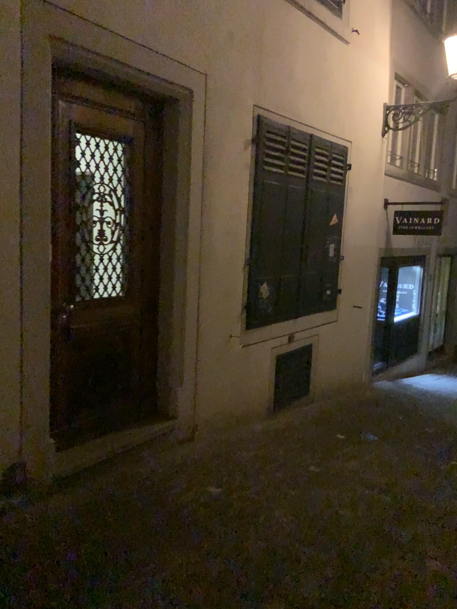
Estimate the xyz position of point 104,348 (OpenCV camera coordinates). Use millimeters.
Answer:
(-933, 333, 4052)

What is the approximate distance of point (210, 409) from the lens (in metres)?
4.89

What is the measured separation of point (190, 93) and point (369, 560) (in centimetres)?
346

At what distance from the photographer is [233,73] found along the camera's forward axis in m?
4.62

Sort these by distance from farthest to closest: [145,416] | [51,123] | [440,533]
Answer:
[145,416], [440,533], [51,123]

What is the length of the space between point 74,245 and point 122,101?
1125mm

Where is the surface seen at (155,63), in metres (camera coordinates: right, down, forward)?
(-0.51, -1.69, 3.75)

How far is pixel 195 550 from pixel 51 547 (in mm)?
755

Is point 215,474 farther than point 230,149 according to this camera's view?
No

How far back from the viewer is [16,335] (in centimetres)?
308

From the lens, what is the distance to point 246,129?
487cm

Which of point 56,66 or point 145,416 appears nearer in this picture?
point 56,66

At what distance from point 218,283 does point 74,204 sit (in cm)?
156

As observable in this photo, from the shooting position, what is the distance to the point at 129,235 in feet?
13.6

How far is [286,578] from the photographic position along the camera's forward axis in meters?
2.74

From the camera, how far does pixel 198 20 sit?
13.5 feet

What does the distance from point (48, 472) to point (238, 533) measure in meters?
1.26

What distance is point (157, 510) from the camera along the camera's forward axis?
335cm

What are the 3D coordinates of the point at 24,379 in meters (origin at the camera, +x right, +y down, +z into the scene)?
(-1.20, 0.44, 3.16)

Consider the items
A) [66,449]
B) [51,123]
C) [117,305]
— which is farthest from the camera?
[117,305]

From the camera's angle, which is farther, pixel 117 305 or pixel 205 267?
pixel 205 267

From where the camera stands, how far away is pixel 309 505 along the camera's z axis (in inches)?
143

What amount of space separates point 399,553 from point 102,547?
5.56ft
